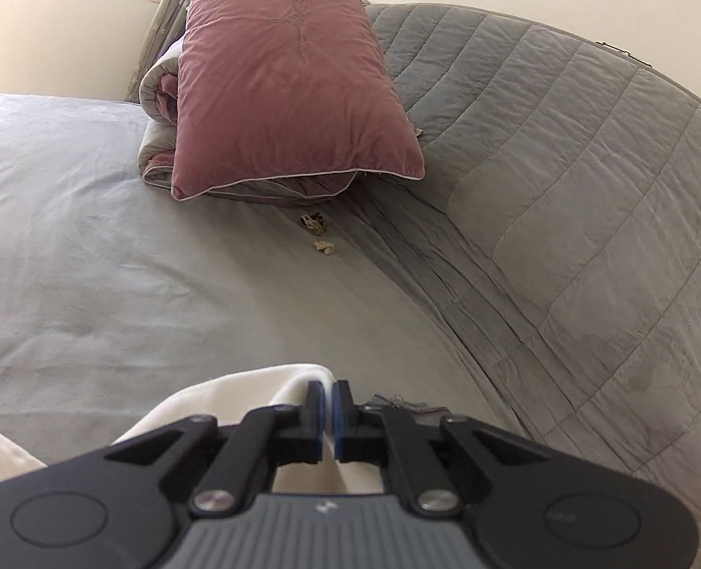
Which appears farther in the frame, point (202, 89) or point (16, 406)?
point (202, 89)

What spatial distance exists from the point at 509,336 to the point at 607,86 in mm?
510

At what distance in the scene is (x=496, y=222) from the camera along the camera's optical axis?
0.611 metres

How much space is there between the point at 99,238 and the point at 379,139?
0.437m

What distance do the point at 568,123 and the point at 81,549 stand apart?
77.6 centimetres

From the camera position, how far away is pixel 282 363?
0.431 m

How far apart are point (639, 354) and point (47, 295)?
0.752 m

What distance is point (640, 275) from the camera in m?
0.442

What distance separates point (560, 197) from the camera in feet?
1.819

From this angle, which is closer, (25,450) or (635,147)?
(25,450)

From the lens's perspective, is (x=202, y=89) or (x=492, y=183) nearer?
(x=202, y=89)

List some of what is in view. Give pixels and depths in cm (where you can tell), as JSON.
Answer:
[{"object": "quilted grey headboard cover", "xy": [560, 169], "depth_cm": 57.1}, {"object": "mauve pillow", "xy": [289, 77], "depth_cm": 51.2}, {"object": "rolled duvet", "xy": [159, 108], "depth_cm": 62.7}, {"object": "white garment", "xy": [274, 397]}, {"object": "grey bed sheet", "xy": [74, 245], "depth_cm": 41.9}]

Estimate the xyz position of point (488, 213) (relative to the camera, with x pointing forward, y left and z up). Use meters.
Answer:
(0.625, -0.239, 0.124)

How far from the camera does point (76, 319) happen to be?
13.24 inches

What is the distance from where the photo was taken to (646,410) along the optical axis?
1.258ft

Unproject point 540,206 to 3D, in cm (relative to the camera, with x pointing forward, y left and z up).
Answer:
(56.9, -31.6, 13.0)

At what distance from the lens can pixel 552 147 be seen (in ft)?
1.935

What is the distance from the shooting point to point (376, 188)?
855 millimetres
